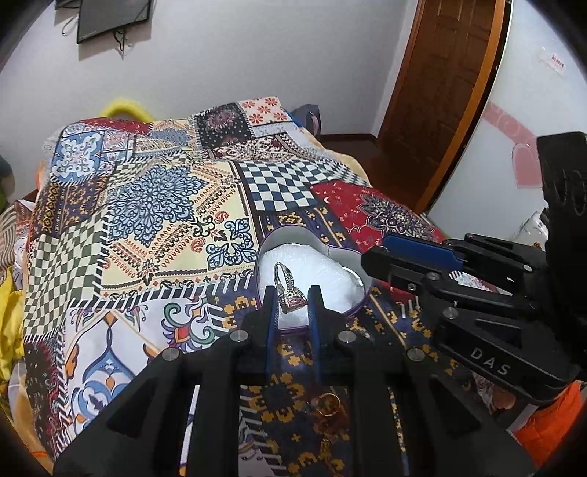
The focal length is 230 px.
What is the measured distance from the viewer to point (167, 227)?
20.6 cm

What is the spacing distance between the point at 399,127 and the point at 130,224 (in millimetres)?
2084

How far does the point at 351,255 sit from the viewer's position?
195 mm

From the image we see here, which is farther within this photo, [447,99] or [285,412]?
[447,99]

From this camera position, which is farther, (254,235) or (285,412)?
(254,235)

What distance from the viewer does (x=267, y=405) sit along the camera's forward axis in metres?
0.13

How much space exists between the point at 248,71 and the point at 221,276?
4.420 ft

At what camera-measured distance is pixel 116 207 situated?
20.7cm

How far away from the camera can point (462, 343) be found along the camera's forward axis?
0.06 metres

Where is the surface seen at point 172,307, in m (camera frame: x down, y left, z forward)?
(0.060, 0.104, 0.166)

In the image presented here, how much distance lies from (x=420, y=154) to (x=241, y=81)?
1.47m

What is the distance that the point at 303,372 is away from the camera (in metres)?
0.15

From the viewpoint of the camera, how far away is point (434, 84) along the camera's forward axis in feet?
3.94

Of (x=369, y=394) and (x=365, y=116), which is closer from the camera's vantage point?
(x=369, y=394)

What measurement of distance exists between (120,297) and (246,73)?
137.7 cm

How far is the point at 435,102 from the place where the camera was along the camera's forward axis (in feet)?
4.17

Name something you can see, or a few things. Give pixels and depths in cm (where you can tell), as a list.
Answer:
- white cushion (323, 271): 19.7 cm
- wooden door (440, 91): 118.7 cm
- pink stone (295, 303): 15.0 cm
- gold ring (326, 403)

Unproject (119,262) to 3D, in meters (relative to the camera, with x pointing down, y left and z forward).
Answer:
(0.026, 0.174, 0.175)
